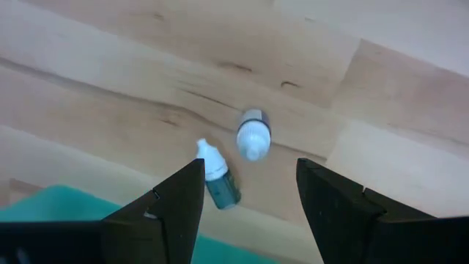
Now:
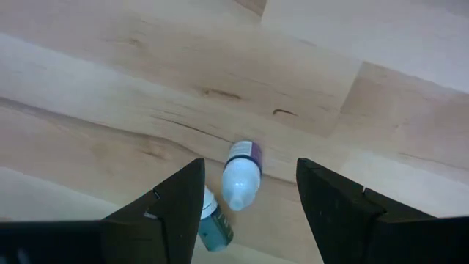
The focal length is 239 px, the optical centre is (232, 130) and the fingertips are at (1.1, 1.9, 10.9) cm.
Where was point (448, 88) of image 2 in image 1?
[431, 64]
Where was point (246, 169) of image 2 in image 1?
[258, 129]
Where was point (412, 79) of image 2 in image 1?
[403, 56]
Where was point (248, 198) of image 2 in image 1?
[262, 151]
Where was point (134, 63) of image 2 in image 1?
[157, 37]
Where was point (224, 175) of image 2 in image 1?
[239, 136]
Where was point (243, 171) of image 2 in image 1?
[255, 131]
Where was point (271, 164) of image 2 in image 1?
[278, 131]
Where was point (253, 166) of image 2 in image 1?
[264, 127]
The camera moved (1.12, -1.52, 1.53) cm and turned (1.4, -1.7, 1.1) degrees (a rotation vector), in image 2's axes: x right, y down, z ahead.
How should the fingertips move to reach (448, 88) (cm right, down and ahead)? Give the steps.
Match in image 1: (431, 64)
Lens distortion: small
With the camera's turn undone = (431, 64) rotated by (-1.4, 1.7, -1.1) degrees = (441, 65)
Shift in y = 65 - 88 = -23 px
Pixels from centre = 65 - 130 = -65 px
Depth = (focal length * move down - pixels from centre * move ahead) / shift = (239 * (-1.52) - (-65) * 1.53) / (-23) = (-363.28 - (-99.45)) / (-23) = -263.83 / (-23) = 11.5 cm
Right of the camera ≈ 10.6 cm
Down from the camera ≈ -2.1 cm
From the fingertips = (right, down, depth) - fingertips = (10.6, -2.1, 11.5) - (1.1, 1.9, 10.9) = (9.5, -4.0, 0.6) cm
Between the fingers? no
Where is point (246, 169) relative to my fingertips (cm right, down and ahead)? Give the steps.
Match in image 1: (258, 129)
Lens distortion: small
With the camera's turn undone = (258, 129) rotated by (-1.4, 1.7, -1.1) degrees = (265, 134)
Shift in y = 134 - 169 = -35 px
Pixels from centre = 134 - 130 = 4 px
Depth = (focal length * move down - pixels from centre * move ahead) / shift = (239 * (-1.52) - 4 * 1.53) / (-35) = (-363.28 - 6.12) / (-35) = -369.4 / (-35) = 10.6 cm
Right of the camera = (x - centre x) * depth / focal length = (246 - 232) * 10.6 / 239 = 0.6 cm
Down from the camera = (y - centre y) * depth / focal length = (169 - 130) * 10.6 / 239 = 1.7 cm
From the fingertips = (right, down, depth) - fingertips = (0.6, 1.7, 10.6) - (1.1, 1.9, 10.9) = (-0.5, -0.2, -0.3) cm
Between the fingers? yes
